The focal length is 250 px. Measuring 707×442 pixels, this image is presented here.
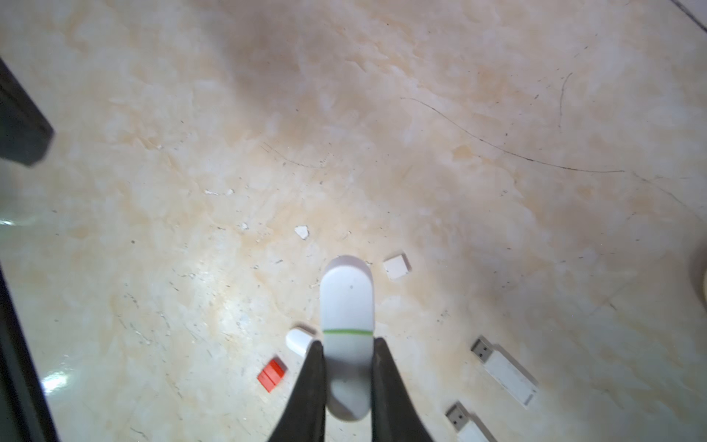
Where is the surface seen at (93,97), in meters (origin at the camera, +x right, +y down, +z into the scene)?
(-0.272, -0.116, 0.267)

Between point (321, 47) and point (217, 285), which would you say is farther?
point (321, 47)

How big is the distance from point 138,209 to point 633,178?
0.47 meters

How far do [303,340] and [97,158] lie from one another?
27.2cm

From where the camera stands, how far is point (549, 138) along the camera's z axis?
236mm

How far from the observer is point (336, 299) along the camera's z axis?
3.27 inches

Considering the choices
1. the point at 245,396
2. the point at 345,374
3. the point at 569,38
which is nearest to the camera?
the point at 345,374

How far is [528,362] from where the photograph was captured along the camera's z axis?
20.4cm

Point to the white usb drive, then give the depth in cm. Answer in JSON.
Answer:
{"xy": [348, 302], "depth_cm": 8.4}

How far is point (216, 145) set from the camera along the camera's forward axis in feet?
0.82

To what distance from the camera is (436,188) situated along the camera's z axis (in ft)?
0.76

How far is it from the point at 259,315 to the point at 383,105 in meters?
0.22

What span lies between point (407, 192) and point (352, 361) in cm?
17.2

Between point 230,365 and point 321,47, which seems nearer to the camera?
point 230,365

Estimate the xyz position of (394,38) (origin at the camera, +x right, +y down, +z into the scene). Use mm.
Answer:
(53, -172, 263)

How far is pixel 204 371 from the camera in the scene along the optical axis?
21.4cm

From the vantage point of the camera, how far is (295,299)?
0.22 m

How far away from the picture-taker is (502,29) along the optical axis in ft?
0.85
